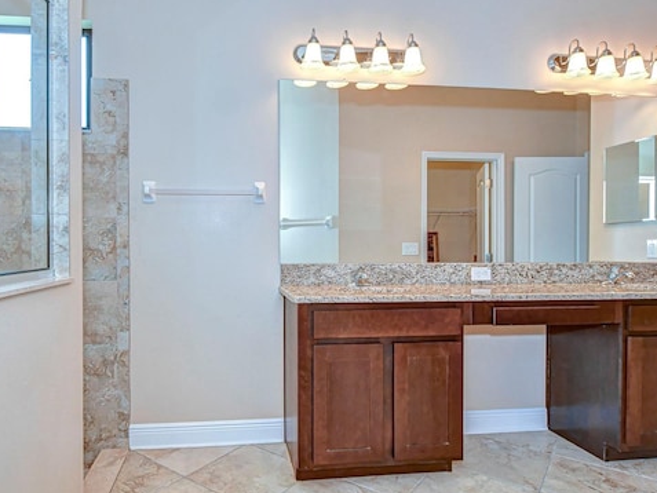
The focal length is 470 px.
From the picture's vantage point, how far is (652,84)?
9.58 feet

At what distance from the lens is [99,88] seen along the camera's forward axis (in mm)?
2285

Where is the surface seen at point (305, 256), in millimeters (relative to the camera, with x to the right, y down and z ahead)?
(-133, 56, 2543)

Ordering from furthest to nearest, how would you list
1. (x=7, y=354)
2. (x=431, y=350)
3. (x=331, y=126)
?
(x=331, y=126)
(x=431, y=350)
(x=7, y=354)

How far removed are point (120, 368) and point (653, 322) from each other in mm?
2640

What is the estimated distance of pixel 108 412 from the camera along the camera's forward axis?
2361 millimetres

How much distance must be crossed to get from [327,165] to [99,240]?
126 cm

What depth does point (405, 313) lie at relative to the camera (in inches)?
83.1

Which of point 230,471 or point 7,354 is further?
point 230,471

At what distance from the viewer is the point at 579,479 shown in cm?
221

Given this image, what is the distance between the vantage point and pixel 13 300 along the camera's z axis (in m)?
1.10

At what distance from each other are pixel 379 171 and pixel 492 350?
1.23m

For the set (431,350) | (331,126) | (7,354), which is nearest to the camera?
(7,354)

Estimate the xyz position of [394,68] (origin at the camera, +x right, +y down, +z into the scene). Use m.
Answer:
(0.36, -0.98, 2.57)

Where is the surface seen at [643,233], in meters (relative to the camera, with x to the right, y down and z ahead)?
(1.86, -0.08, 2.93)

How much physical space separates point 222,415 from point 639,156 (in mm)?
2865

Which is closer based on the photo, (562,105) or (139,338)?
(139,338)

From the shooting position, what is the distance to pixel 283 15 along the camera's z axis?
2.48 meters

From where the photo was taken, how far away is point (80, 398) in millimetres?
1587

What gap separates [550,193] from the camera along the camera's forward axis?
2.81 metres

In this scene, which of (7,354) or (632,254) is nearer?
(7,354)

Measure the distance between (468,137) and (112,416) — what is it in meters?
2.47

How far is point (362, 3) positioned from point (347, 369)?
1.96 m
